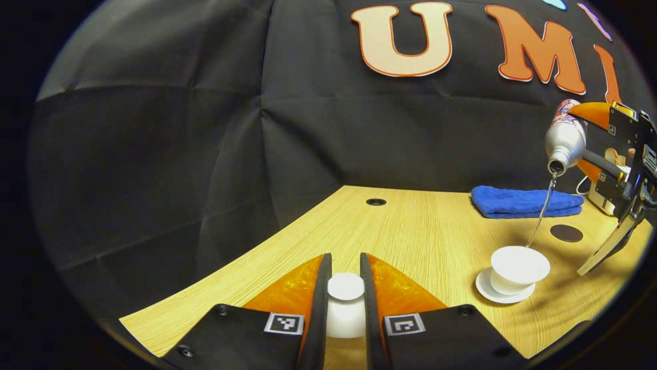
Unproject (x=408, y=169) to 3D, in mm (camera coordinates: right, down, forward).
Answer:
(249, -55, 633)

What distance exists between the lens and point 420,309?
0.076 m

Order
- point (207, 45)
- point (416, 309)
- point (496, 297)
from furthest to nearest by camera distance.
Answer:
point (207, 45) → point (496, 297) → point (416, 309)

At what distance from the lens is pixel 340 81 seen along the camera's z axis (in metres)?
0.601

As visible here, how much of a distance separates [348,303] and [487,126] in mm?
649

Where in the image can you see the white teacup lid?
(345,287)

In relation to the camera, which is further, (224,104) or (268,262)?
(224,104)

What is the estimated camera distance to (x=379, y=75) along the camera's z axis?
548 mm

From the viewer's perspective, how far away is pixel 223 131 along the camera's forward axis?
52.0cm

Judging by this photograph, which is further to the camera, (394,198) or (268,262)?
(394,198)

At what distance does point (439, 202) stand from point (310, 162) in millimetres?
441

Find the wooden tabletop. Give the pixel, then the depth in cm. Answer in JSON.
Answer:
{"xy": [421, 225], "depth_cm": 43.5}

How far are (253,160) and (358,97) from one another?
1.320ft

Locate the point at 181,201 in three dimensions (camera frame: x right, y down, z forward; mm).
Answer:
(-352, 50, 422)

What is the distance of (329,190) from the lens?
0.756 metres

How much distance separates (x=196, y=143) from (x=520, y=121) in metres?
0.905

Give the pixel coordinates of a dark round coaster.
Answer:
[566, 232]

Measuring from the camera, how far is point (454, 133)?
1.734ft

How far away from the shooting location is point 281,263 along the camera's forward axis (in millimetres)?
297

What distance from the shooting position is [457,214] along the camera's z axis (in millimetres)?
466

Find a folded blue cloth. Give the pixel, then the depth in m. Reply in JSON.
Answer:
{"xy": [524, 201], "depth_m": 0.390}
